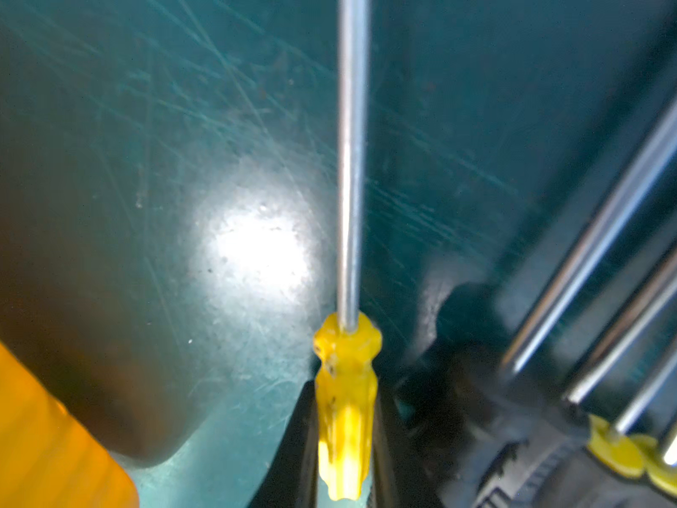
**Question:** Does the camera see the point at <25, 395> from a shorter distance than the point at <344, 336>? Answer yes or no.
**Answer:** No

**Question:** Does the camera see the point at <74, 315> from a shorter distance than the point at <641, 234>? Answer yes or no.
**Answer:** No

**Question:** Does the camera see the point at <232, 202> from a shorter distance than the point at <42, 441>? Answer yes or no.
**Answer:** Yes

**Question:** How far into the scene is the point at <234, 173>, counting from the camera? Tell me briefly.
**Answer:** Looks like 0.069 m.

